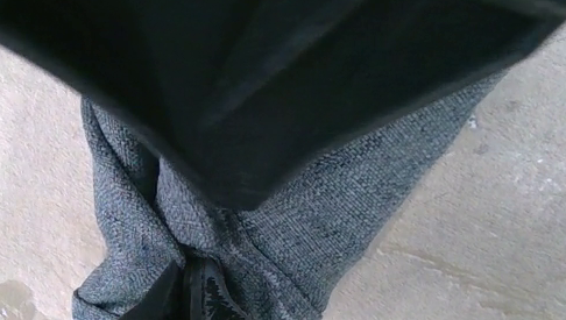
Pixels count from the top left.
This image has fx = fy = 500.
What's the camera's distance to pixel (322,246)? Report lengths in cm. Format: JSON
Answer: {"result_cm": 14.0}
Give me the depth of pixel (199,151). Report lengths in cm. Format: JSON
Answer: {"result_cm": 9.1}
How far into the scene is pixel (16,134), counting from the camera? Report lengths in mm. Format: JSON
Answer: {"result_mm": 157}
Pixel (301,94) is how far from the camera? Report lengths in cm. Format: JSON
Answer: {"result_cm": 8.1}
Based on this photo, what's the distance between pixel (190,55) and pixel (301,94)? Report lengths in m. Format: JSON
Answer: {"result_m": 0.019}
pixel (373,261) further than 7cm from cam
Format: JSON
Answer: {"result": true}
